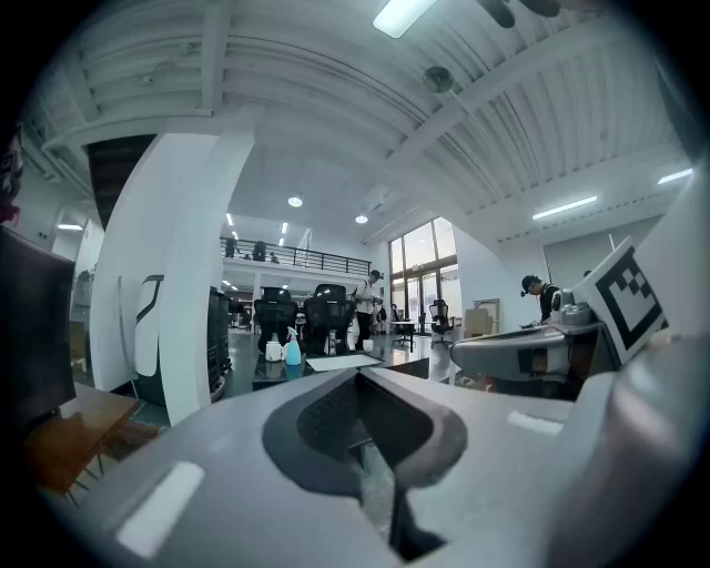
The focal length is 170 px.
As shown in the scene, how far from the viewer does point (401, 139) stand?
1.366 m

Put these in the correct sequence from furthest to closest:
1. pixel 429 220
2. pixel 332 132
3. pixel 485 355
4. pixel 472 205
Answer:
pixel 429 220 → pixel 472 205 → pixel 332 132 → pixel 485 355

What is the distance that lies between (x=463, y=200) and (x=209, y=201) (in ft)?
10.014

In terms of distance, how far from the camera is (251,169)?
13.881ft

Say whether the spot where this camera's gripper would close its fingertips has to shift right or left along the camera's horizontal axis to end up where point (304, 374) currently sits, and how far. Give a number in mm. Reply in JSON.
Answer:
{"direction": "left", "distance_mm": 246}

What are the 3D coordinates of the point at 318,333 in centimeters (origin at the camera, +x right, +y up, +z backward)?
(-37.7, -49.2, -161.8)

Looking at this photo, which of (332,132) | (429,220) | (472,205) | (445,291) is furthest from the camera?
(429,220)

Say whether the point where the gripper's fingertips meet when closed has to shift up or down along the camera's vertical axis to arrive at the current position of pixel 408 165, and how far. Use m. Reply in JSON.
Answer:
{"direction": "up", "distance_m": 1.464}

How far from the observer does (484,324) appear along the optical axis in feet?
11.639

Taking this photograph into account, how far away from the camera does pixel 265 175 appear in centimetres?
453.5

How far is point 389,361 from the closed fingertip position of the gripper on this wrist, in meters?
0.984

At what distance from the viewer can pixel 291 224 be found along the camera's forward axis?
266.53 inches

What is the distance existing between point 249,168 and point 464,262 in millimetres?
7262

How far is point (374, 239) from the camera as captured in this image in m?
7.522

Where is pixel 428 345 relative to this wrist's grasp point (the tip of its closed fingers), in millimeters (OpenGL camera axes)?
(1911, -1579, -3999)

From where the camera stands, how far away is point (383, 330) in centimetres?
647.4

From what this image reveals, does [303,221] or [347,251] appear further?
[347,251]

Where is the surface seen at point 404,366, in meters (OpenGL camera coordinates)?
(0.271, -0.468, -0.876)

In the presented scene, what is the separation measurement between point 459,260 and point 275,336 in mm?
4960

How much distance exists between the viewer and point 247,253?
225.69 inches

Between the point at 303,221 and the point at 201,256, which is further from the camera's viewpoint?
the point at 303,221

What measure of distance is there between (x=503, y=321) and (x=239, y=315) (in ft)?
29.140

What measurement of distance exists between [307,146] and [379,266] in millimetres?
6335

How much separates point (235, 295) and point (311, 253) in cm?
364.8

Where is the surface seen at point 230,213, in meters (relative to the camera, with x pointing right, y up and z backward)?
(-5.082, 2.858, -5.507)

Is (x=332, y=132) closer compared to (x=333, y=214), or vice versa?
(x=332, y=132)

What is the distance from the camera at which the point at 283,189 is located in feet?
16.726
